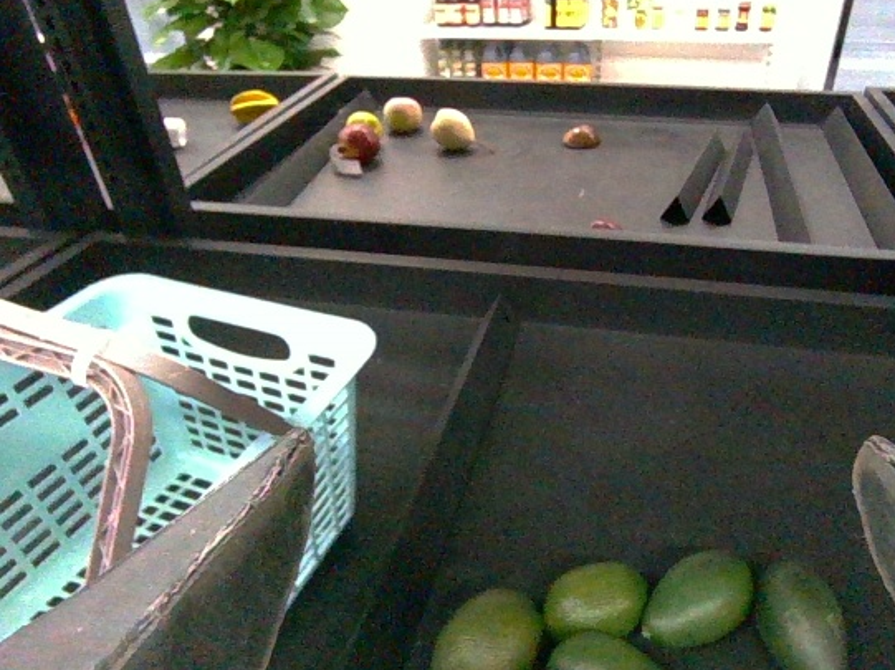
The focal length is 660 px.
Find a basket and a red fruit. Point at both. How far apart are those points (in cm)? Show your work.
Basket: at (57, 425), depth ≈ 53.7 cm
Red fruit: at (358, 139), depth ≈ 126.8 cm
Gap in the image plane ≈ 42.7 cm
Depth gap = 126.8 - 53.7 = 73.1 cm
Distance = sqrt(gap in the image plane^2 + depth gap^2) = sqrt(42.7^2 + 73.1^2) = 84.7 cm
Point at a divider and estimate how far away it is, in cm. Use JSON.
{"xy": [890, 230], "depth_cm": 97.6}
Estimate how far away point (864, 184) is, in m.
1.120
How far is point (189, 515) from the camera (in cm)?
7.8
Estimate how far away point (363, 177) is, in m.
1.231
